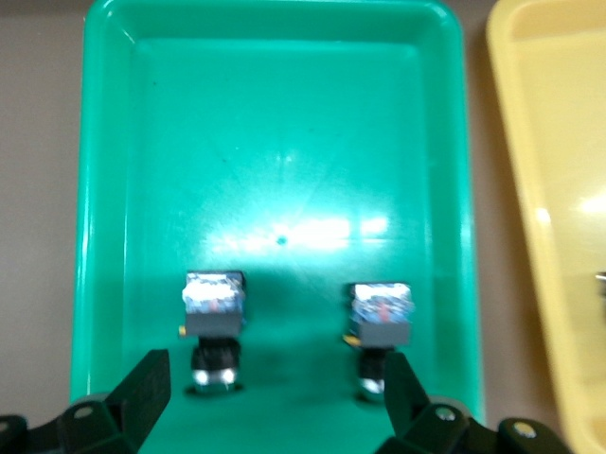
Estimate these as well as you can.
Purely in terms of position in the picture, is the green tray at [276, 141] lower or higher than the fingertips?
higher
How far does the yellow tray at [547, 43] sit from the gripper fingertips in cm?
31.1
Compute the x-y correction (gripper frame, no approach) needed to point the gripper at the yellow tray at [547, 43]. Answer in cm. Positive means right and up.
20.2, 19.0
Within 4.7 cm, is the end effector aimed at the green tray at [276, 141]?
no
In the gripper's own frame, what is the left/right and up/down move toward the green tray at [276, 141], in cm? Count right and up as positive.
-0.9, 11.0
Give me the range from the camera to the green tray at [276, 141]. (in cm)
26.3
